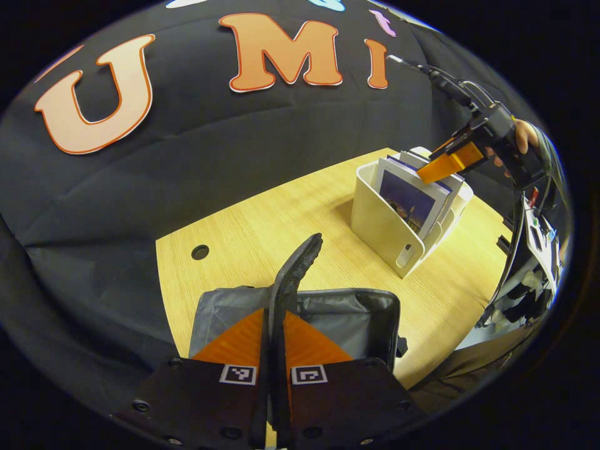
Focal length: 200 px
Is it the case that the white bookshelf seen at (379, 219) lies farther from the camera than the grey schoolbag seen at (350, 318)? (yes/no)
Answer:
Yes
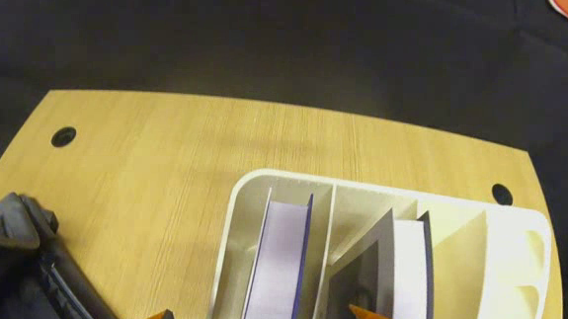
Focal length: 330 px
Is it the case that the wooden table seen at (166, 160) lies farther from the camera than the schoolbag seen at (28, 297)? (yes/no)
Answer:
Yes
